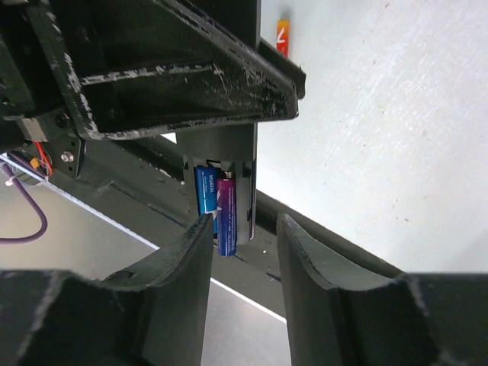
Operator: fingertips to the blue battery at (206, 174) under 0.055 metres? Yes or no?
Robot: Yes.
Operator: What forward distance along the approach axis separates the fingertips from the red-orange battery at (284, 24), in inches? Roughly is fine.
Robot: Roughly 7 inches ahead of the tips.
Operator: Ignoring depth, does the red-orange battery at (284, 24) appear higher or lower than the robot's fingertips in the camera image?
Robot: In the camera image, the red-orange battery at (284, 24) appears higher than the robot's fingertips.
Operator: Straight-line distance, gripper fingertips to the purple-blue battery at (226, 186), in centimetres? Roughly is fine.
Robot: The purple-blue battery at (226, 186) is 2 centimetres away.
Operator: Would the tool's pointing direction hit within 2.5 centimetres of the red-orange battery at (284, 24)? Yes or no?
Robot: No.
